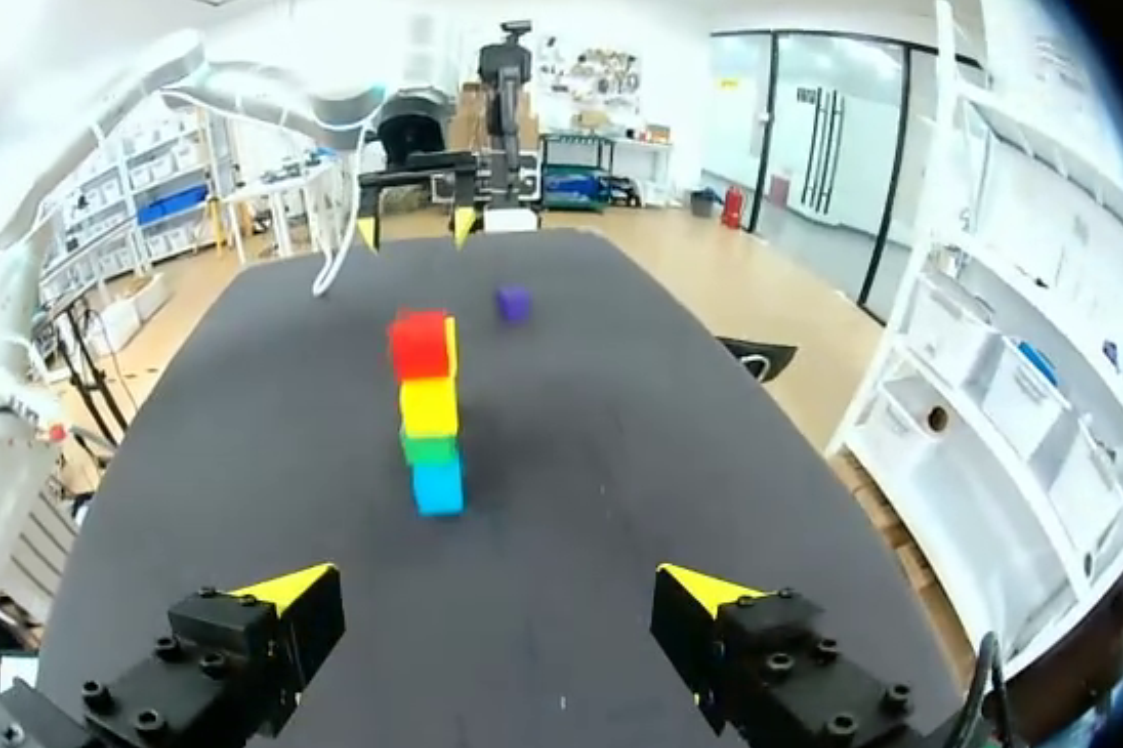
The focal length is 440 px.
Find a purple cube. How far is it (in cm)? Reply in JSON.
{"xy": [511, 300], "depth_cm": 46.8}
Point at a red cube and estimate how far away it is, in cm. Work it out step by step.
Location: (421, 353)
Edge pixels: (391, 348), (446, 343)
Apparent span = sqrt((446 - 391)^2 + (348 - 343)^2) = 55 px
True span: about 3.1 cm
Distance from the camera = focal length * true span / apparent span = 440 * 3.1 / 55 = 24.8 cm
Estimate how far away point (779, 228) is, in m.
3.532
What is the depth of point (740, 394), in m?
0.389
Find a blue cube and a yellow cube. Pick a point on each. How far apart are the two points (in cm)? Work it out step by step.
Blue cube: pixel (439, 480), depth: about 27.1 cm
Yellow cube: pixel (429, 404), depth: about 24.6 cm
Gap across the image: about 4.7 cm
Depth gap = 27.1 - 24.6 = 2.5 cm
Straight-line distance = sqrt(gap across the image^2 + depth gap^2) = sqrt(4.7^2 + 2.5^2) = 5.3 cm
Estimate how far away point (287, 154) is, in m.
3.121
